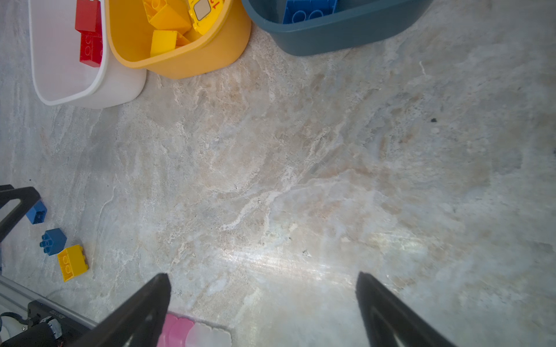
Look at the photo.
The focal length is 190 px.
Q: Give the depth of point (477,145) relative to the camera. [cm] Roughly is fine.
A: 16 centimeters
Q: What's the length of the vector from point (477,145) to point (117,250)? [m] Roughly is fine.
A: 0.47 meters
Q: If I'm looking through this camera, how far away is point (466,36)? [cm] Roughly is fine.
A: 16 centimeters
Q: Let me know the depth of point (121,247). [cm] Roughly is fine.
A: 32 centimeters
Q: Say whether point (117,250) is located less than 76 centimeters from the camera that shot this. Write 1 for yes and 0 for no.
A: 1
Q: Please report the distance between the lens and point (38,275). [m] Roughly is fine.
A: 0.41 meters
